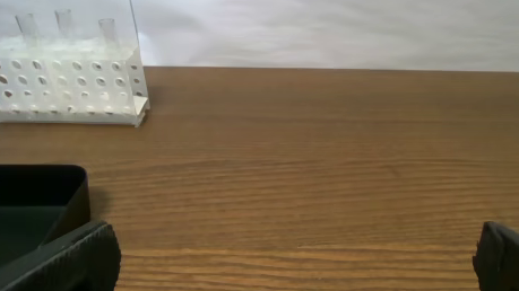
you're the gripper. is the black tray located at (9, 206) less than 0.6 meters from your fingertips? yes
